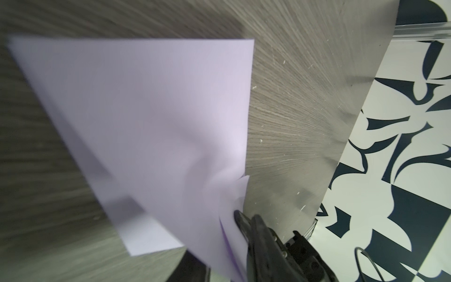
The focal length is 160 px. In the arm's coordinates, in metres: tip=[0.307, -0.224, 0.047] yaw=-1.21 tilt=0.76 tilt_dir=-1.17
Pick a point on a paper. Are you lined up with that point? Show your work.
Paper: pixel (146, 103)
Spot straight below the gripper: (196, 193)
Gap right in the image ≈ -0.022 m
Gap up in the image ≈ 0.067 m
Image right, in the arm's axes = (cos(yaw), sin(yaw)) = (cos(-1.21), sin(-1.21)) = (0.353, -0.936)
Image up, in the arm's axes = (-sin(yaw), cos(yaw)) = (0.936, 0.353)
Move = gap right * image right + gap up * image up = -0.022 * (0.353, -0.936) + 0.067 * (0.936, 0.353) = (0.055, 0.044) m
New position = tip + move = (0.307, -0.224) + (0.055, 0.044) = (0.362, -0.180) m
Distance to move = sqrt(0.055^2 + 0.044^2) = 0.070 m
Lined up (within 0.02 m)? 0.070 >= 0.02, so no
